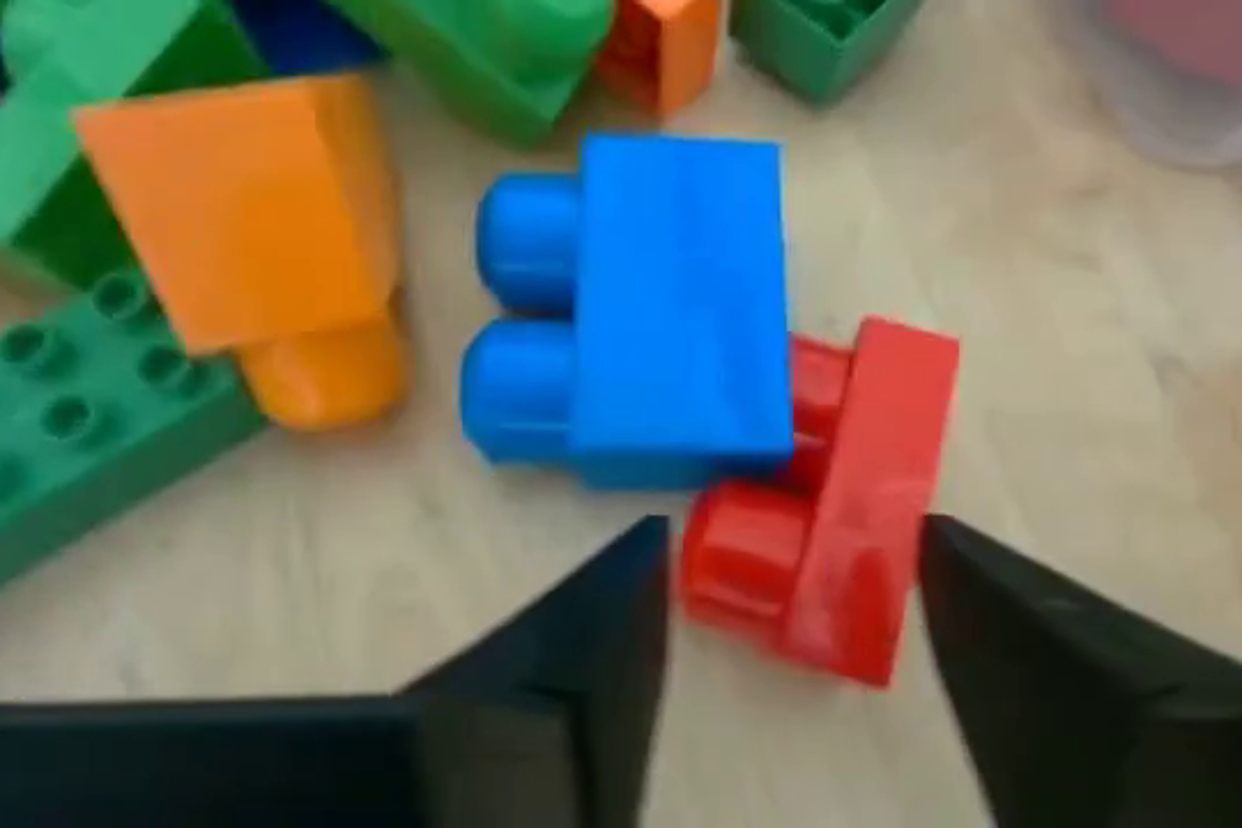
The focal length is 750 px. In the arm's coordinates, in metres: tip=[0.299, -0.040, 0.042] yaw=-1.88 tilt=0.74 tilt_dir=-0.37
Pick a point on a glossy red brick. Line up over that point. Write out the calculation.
Glossy red brick: at (824, 534)
Spot straight below the gripper: (781, 561)
Gap right in the picture ≈ 0.007 m
Gap up in the picture ≈ 0.004 m
Picture right, in the arm's axes = (cos(yaw), sin(yaw)) = (cos(-1.88), sin(-1.88)) = (-0.304, -0.953)
Picture up, in the arm's axes = (-sin(yaw), cos(yaw)) = (0.953, -0.304)
Move = gap right * picture right + gap up * picture up = 0.007 * (-0.304, -0.953) + 0.004 * (0.953, -0.304) = (0.002, -0.008) m
Target = tip + move = (0.299, -0.040) + (0.002, -0.008) = (0.301, -0.048) m
Distance to move = sqrt(0.002^2 + (-0.008)^2) = 0.008 m
Lined up already (within 0.02 m)? 0.008 < 0.02, so yes
